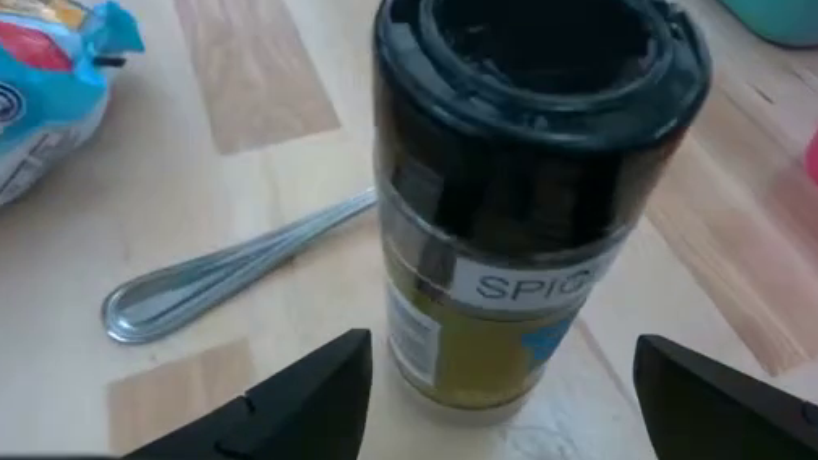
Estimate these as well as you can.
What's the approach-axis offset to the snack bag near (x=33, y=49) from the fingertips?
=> The fingertips would draw even with the snack bag near (x=33, y=49) after a forward move of 0.067 m.
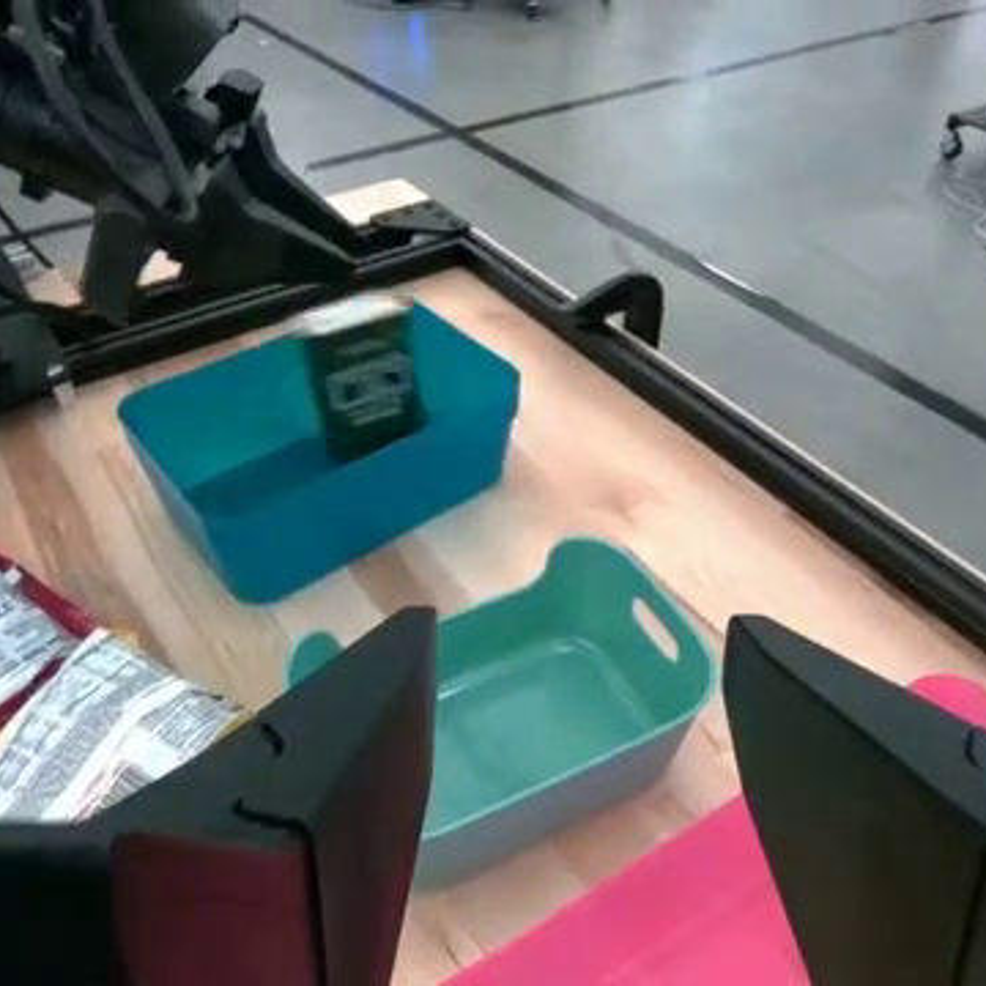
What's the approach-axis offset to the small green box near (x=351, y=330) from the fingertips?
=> The fingertips would draw even with the small green box near (x=351, y=330) after a forward move of 0.383 m.
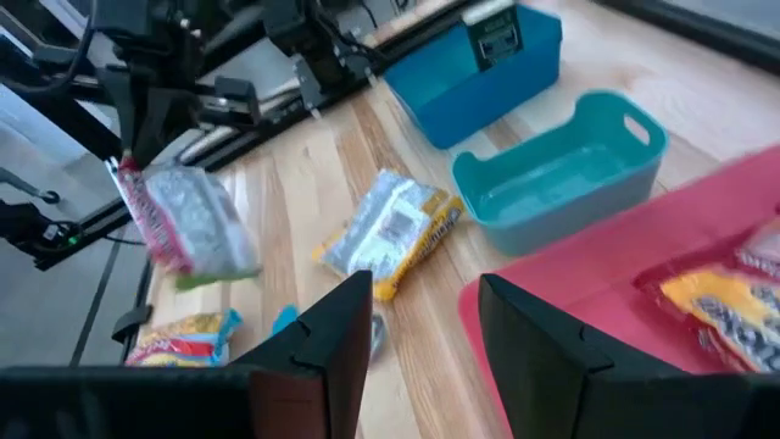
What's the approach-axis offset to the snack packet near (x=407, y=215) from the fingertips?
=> The fingertips would draw even with the snack packet near (x=407, y=215) after a forward move of 0.253 m.
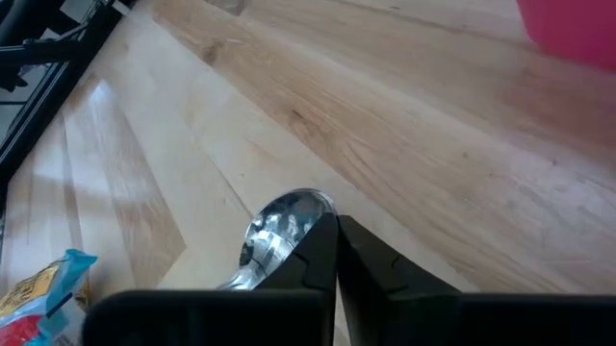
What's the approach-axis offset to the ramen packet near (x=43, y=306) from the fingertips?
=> The fingertips would draw even with the ramen packet near (x=43, y=306) after a forward move of 0.041 m.
